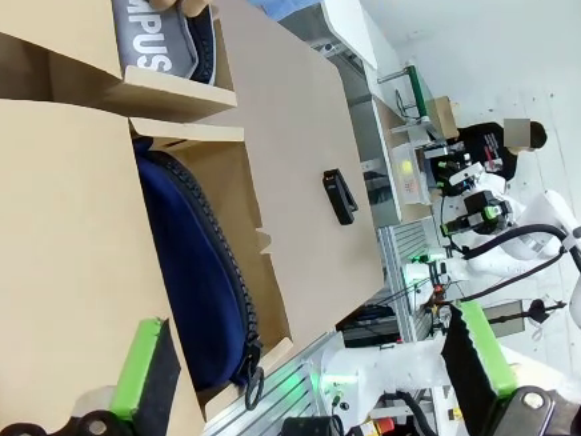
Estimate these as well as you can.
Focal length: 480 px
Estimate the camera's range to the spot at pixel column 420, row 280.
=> Approx. 217.3 cm.
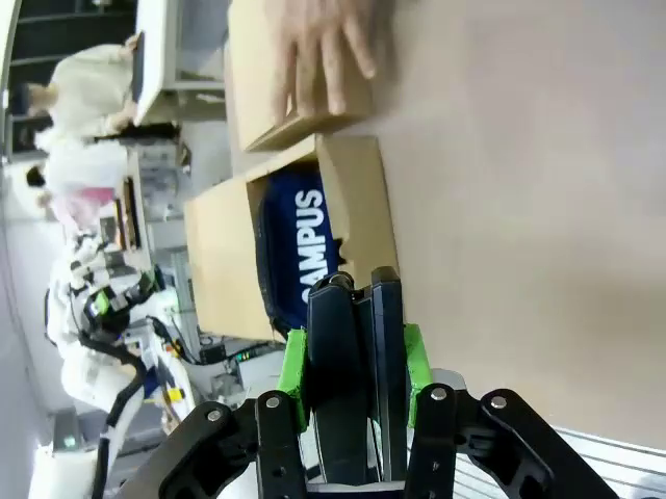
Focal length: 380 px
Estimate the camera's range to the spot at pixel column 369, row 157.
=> Approx. 40.8 cm.
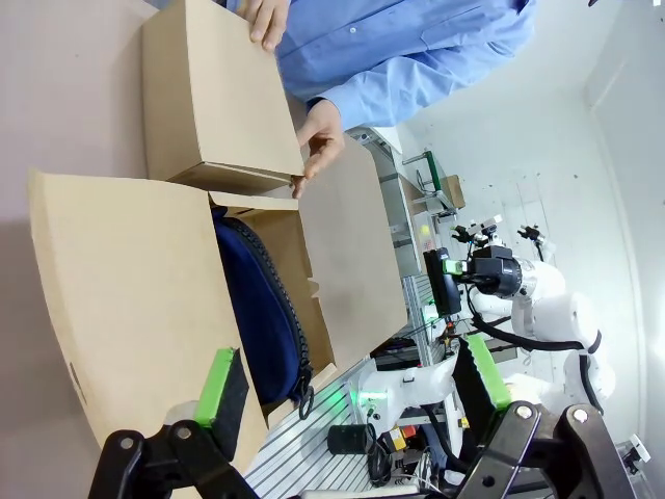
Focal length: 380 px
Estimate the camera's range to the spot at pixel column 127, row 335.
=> Approx. 20.5 cm.
